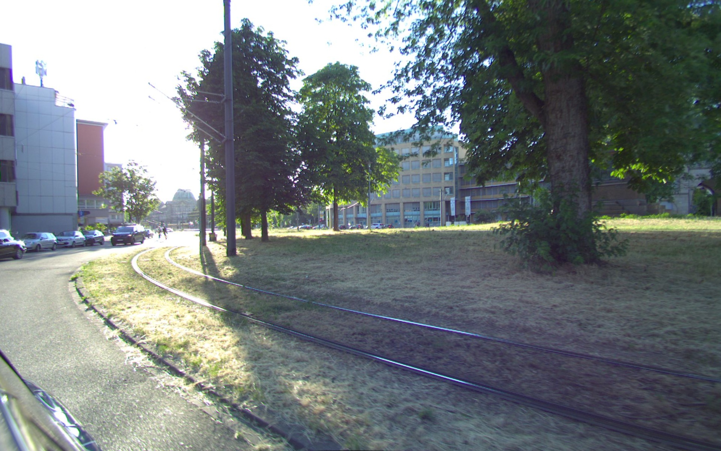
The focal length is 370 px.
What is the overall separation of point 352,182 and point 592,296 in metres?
28.0

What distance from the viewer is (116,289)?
9444 mm

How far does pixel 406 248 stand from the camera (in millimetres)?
14954

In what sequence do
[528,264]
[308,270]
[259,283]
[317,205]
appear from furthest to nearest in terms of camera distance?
1. [317,205]
2. [308,270]
3. [259,283]
4. [528,264]

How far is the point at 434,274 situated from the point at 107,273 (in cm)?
1135

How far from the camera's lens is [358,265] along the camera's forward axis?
11139 millimetres

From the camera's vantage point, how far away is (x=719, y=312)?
4.98 meters

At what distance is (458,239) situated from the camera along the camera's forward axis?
1715 cm

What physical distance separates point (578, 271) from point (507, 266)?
4.98ft

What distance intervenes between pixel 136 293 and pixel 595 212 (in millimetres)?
10086

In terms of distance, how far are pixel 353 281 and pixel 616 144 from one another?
7150 mm

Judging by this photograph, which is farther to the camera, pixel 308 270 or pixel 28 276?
pixel 28 276

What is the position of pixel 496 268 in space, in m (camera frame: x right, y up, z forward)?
(3.32, -1.01, 8.79)

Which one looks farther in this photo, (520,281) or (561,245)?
(561,245)

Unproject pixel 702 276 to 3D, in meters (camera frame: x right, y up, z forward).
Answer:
(6.32, -0.91, 6.82)

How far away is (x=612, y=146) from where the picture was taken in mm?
9185

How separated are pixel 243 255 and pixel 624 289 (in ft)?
48.1

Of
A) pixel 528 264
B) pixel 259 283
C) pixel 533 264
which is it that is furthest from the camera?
pixel 259 283

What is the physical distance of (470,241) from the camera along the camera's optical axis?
15.7 metres

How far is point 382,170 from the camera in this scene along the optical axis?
113 feet

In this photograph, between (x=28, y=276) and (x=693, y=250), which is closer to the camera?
(x=693, y=250)

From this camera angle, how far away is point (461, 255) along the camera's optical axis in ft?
39.0

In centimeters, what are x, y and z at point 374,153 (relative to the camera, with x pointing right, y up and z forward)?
(180, 623, 3379)
